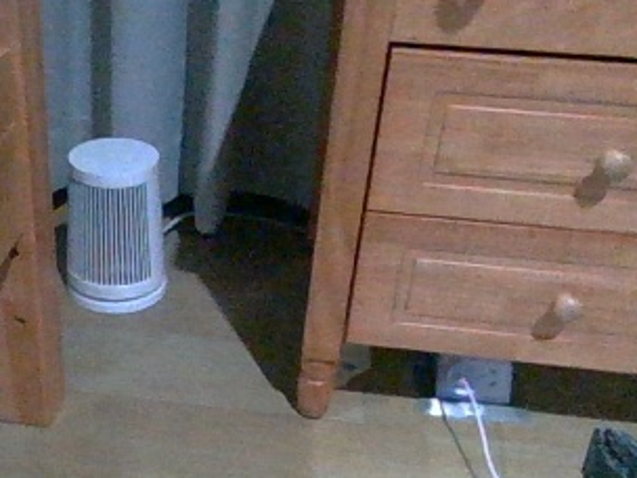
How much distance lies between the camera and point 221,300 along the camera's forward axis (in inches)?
40.53

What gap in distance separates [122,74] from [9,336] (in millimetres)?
340

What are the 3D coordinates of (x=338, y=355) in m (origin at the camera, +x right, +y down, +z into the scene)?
(0.018, 0.113, 0.825)

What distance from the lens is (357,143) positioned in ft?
2.342

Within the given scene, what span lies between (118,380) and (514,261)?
42.2 cm

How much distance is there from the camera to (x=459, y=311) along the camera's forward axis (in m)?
0.803

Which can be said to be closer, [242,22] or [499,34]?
[499,34]

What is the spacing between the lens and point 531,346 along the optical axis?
81.8cm

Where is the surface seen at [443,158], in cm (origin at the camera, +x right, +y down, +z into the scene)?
(10.1, -6.7, 72.6)

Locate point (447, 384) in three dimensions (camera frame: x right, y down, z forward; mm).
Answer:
(132, 153, 906)

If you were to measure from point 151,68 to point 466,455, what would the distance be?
0.528 meters

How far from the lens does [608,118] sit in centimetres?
70.5

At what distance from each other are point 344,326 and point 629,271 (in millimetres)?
251

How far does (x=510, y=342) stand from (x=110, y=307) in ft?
1.521

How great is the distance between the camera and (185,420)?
0.845 metres

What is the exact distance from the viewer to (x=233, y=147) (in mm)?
1027

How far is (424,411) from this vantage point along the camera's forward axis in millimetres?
894

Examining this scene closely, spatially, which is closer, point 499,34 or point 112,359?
point 499,34

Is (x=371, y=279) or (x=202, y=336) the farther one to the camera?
(x=202, y=336)

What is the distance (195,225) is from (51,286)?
0.359 metres

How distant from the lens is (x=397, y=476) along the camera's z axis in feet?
2.667
